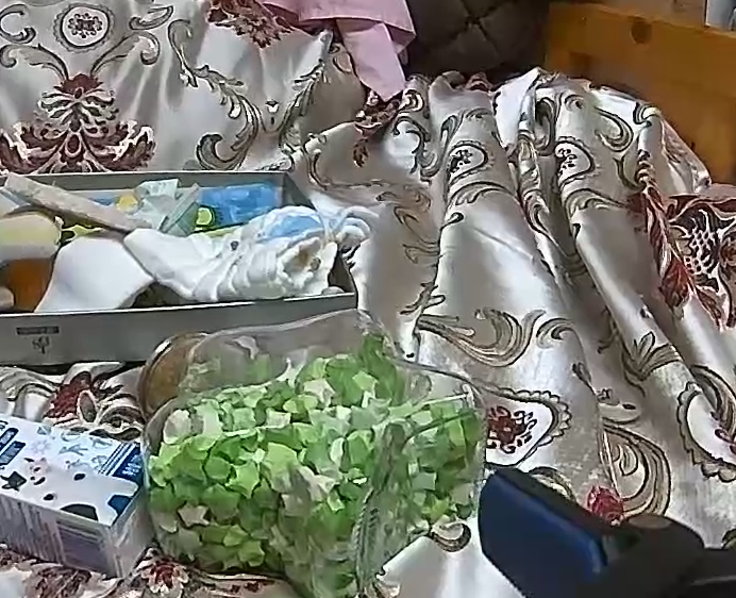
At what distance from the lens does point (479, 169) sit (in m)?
0.602

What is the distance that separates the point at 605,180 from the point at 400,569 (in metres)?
0.361

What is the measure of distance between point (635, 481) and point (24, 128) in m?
0.575

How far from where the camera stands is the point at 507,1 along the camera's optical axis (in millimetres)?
828

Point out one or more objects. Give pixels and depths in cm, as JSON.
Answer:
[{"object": "milk box", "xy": [37, 481], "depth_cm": 29.6}]

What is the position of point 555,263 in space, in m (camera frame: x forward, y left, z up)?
(0.517, -0.126, 0.023)

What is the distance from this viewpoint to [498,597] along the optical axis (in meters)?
0.276

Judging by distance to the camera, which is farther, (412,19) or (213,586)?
(412,19)

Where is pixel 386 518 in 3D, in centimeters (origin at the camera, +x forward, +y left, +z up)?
(28.1, -0.8, -8.0)

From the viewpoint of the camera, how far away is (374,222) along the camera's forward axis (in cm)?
59.4

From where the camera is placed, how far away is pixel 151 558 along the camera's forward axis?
293 mm

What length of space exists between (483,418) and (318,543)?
0.085 m

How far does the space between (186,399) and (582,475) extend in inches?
6.75

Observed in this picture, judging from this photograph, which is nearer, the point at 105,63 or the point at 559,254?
the point at 559,254

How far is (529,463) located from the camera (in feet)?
1.079

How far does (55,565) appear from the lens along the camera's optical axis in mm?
282

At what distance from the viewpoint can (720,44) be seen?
0.588m
